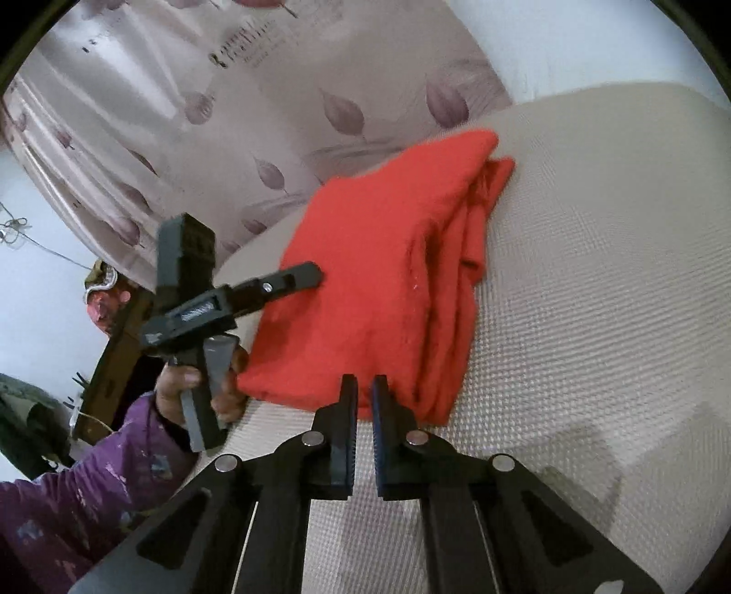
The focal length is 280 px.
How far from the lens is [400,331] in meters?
0.136

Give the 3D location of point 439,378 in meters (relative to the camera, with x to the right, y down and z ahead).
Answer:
(0.035, 0.033, 0.128)

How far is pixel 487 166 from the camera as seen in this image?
19.8 cm

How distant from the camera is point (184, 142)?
1.418 ft

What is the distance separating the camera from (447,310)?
14.1 centimetres

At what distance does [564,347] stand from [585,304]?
27mm

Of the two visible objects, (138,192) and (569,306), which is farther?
(138,192)

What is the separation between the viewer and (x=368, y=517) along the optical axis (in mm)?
118

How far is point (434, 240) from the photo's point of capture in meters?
0.155

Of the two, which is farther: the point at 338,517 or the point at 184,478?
the point at 184,478

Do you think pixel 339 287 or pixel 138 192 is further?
pixel 138 192

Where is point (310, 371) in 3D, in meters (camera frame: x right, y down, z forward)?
(-0.035, 0.040, 0.176)

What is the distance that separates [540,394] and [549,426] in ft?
0.053

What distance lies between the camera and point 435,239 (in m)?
0.155

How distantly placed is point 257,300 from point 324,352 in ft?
0.192

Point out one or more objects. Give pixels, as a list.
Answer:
- red garment (384, 283)

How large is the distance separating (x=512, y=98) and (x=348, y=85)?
23.4 cm

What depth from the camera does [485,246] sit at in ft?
0.578
